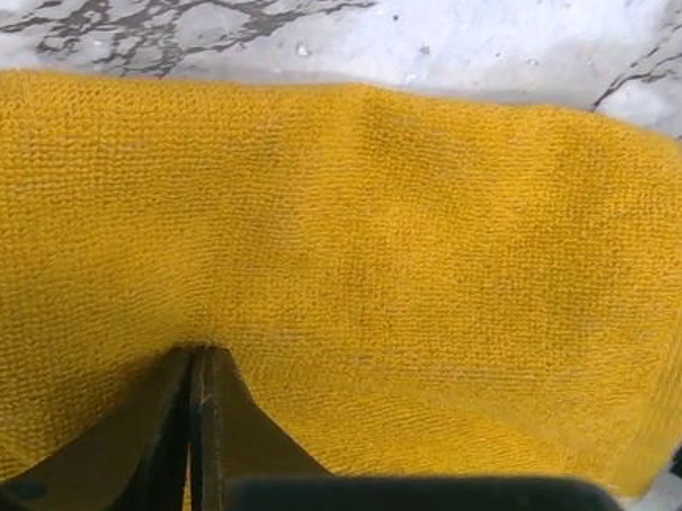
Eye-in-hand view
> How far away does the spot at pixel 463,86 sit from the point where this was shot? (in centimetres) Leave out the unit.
16.5
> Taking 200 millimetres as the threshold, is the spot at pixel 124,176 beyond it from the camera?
No.
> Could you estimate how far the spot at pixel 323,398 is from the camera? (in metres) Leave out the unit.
0.160
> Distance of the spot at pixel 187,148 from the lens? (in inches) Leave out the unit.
4.9
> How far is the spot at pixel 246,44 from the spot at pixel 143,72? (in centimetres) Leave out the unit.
2.2
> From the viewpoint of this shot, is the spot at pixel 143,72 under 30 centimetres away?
Yes.
